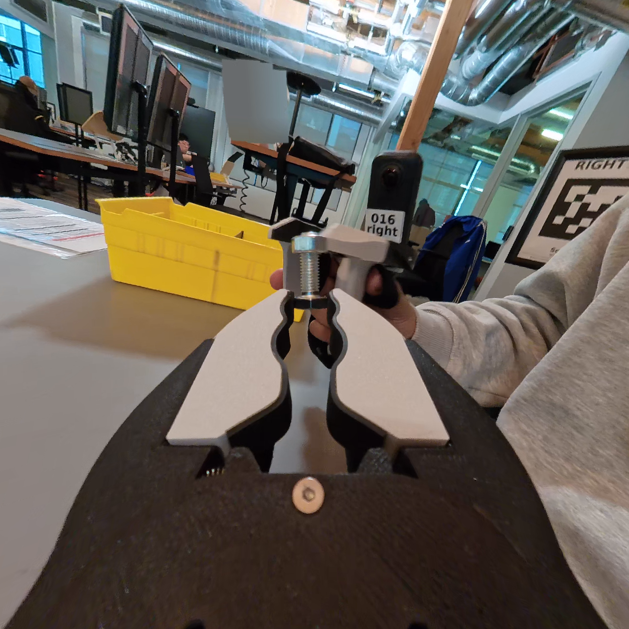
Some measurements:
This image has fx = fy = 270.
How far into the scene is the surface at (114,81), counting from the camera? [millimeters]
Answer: About 782 millimeters.
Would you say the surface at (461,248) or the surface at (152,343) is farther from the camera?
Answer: The surface at (461,248).
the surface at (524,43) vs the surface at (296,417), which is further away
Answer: The surface at (524,43).
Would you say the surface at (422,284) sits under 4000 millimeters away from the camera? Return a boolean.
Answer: True
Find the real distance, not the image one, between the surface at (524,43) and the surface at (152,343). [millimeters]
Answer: About 3829 millimeters.
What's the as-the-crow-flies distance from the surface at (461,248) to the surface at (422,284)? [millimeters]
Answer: About 381 millimeters.
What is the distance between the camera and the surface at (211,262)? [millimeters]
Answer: About 351 millimeters.
